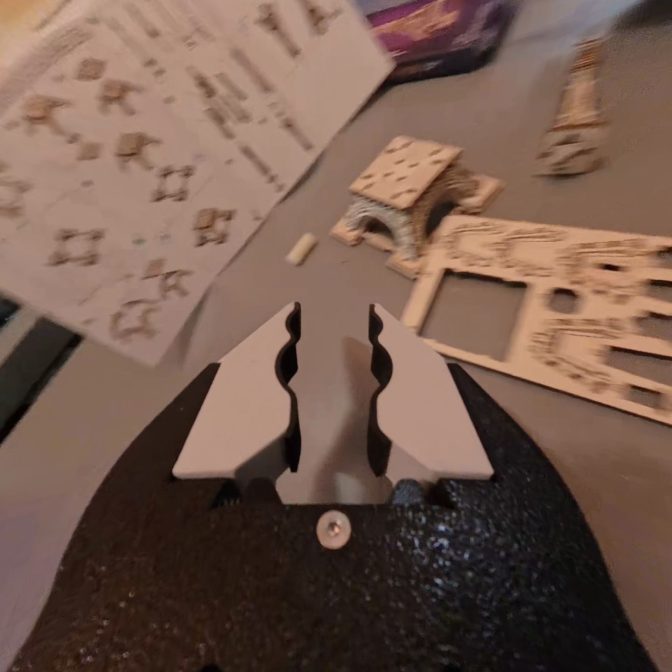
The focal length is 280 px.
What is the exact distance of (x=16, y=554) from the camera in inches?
8.59

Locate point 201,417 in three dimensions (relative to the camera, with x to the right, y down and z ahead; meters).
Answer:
(-0.036, 0.022, 0.075)

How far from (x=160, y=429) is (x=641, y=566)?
175mm

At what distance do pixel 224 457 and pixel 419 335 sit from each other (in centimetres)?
13.2

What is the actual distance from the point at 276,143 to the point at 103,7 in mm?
130

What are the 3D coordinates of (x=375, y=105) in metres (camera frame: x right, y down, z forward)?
(0.037, -0.218, 0.267)

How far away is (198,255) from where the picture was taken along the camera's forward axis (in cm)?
24.3

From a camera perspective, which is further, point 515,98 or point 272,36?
point 272,36

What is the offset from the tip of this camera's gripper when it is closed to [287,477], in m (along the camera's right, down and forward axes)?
(-0.029, 0.098, 0.014)

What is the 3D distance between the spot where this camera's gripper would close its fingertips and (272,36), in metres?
0.253

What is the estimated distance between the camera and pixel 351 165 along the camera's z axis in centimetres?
24.7

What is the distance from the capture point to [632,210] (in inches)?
5.99

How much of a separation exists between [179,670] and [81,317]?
21.5cm

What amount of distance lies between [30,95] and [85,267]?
108 mm

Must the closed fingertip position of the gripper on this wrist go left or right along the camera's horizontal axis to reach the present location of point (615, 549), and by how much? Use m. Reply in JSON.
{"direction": "right", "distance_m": 0.109}

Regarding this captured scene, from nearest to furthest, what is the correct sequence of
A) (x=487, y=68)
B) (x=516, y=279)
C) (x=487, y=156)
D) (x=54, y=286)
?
1. (x=516, y=279)
2. (x=54, y=286)
3. (x=487, y=156)
4. (x=487, y=68)

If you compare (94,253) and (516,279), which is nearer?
(516,279)

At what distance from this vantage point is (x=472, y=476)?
6.3cm

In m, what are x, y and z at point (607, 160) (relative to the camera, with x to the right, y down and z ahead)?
(0.161, -0.104, 0.167)

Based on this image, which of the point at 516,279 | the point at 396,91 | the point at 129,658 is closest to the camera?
the point at 129,658

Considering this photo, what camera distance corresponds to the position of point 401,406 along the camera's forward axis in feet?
0.259

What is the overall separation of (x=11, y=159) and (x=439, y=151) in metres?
0.261

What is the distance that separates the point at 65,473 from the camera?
0.232 meters

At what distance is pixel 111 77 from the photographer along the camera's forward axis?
195 millimetres

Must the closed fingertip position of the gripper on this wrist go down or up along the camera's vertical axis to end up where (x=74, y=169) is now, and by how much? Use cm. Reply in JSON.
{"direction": "up", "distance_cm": 9.9}

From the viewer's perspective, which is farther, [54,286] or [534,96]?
[534,96]

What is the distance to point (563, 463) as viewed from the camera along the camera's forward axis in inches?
4.92
